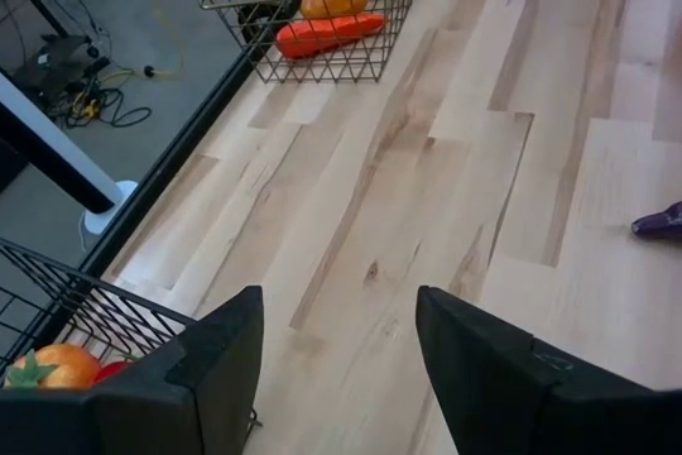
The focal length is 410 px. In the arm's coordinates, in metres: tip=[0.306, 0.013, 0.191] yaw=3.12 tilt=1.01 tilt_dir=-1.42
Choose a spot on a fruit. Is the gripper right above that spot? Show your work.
Fruit: pixel (61, 367)
Going straight down, the gripper lands at: (405, 438)
Error right in the image ≈ -0.248 m
Error up in the image ≈ 0.053 m
Image right, in the arm's axes = (cos(yaw), sin(yaw)) = (cos(3.12), sin(3.12)) = (-1.000, 0.022)
Image up, in the arm's axes = (-sin(yaw), cos(yaw)) = (-0.022, -1.000)
Move = error right × image right + error up × image up = -0.248 × (-1.000, 0.022) + 0.053 × (-0.022, -1.000) = (0.247, -0.058) m
Target = tip + move = (0.306, 0.013) + (0.247, -0.058) = (0.553, -0.045) m
Distance to move = √(0.247² + (-0.058)²) = 0.254 m
Lined up (within 0.02 m)? 0.254 ≥ 0.02, so no
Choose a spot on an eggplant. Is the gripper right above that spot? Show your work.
Eggplant: pixel (677, 223)
Going straight down, the gripper lands at: (405, 438)
Error right in the image ≈ 0.197 m
Error up in the image ≈ 0.114 m
Image right, in the arm's axes = (cos(yaw), sin(yaw)) = (cos(3.12), sin(3.12)) = (-1.000, 0.022)
Image up, in the arm's axes = (-sin(yaw), cos(yaw)) = (-0.022, -1.000)
Move = error right × image right + error up × image up = 0.197 × (-1.000, 0.022) + 0.114 × (-0.022, -1.000) = (-0.200, -0.110) m
Target = tip + move = (0.306, 0.013) + (-0.200, -0.110) = (0.106, -0.097) m
Distance to move = √((-0.200)² + (-0.110)²) = 0.228 m
Lined up (within 0.02 m)? 0.228 ≥ 0.02, so no
